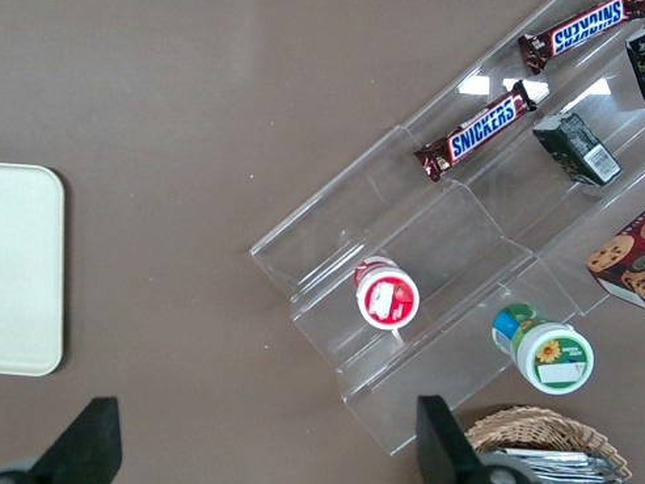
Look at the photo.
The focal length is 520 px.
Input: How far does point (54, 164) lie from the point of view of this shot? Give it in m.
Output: 0.60 meters
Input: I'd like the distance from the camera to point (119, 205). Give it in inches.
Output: 24 inches
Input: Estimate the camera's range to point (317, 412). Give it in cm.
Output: 65 centimeters
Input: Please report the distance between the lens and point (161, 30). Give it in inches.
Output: 23 inches
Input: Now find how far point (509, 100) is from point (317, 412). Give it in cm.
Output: 42 centimeters
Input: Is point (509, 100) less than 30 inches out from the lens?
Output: Yes
